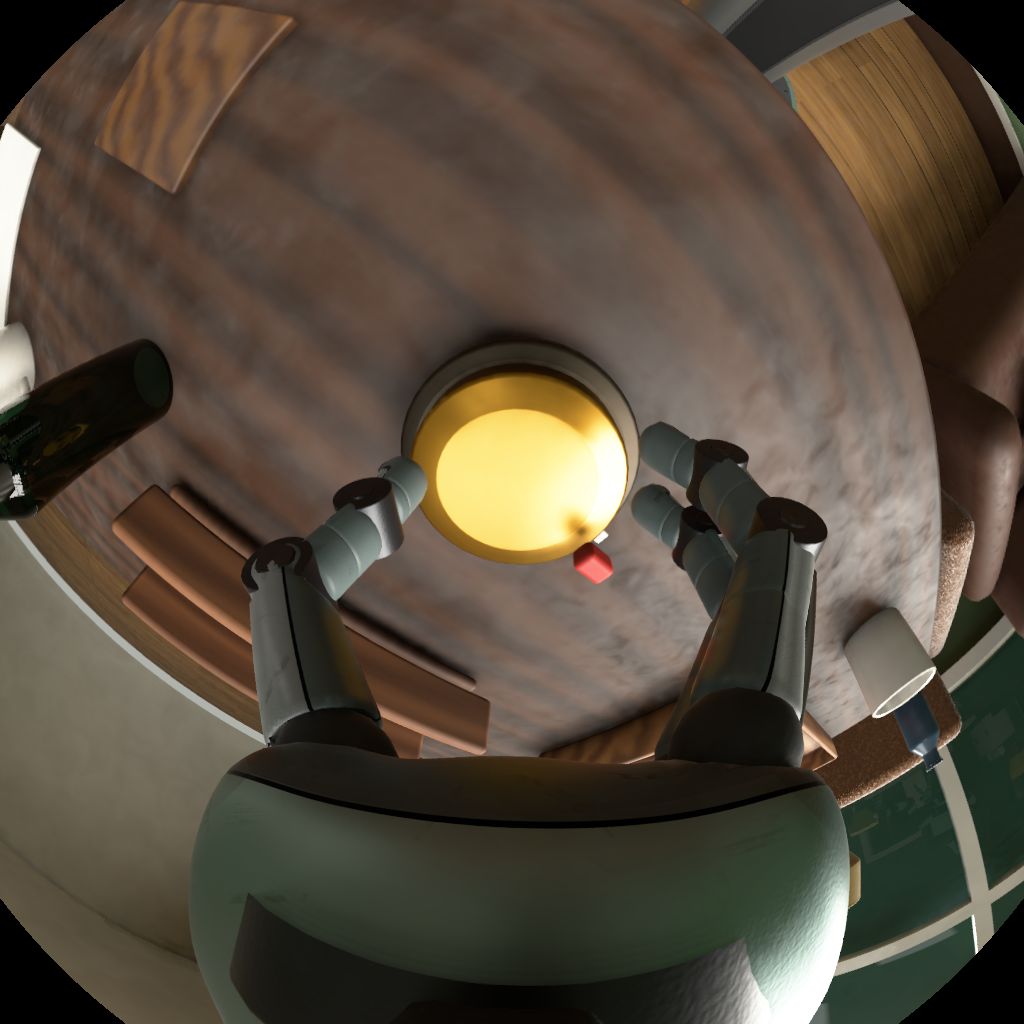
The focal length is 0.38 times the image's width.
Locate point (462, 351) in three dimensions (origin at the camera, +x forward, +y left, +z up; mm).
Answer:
(161, 22, 71)

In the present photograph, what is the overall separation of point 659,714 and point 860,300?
0.389 m

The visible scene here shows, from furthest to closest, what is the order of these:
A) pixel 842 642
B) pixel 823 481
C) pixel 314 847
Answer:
1. pixel 842 642
2. pixel 823 481
3. pixel 314 847

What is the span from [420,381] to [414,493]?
0.083 metres

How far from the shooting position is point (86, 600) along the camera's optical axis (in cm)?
200.9

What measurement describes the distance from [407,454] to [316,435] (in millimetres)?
61

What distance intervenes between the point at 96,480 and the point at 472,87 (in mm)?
441

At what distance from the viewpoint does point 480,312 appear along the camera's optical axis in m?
0.158

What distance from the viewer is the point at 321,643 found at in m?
0.062

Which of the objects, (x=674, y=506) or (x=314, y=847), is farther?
(x=674, y=506)

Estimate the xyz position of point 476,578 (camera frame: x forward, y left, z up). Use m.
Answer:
(0.250, 0.023, -0.043)

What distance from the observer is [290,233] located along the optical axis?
13.2 centimetres

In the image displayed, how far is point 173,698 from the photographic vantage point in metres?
2.608

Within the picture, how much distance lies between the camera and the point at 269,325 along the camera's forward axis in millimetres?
159

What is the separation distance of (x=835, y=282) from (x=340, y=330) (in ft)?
0.846

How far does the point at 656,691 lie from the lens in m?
0.330

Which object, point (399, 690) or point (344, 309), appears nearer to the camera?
point (344, 309)

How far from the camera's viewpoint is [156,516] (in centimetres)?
16.9

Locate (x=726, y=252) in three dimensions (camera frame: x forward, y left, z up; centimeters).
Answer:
(13.0, -9.9, 11.9)

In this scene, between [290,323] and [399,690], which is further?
[399,690]

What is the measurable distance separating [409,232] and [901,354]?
0.945 ft

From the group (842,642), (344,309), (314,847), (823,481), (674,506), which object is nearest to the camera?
(314,847)

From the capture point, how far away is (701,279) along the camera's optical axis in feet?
0.460
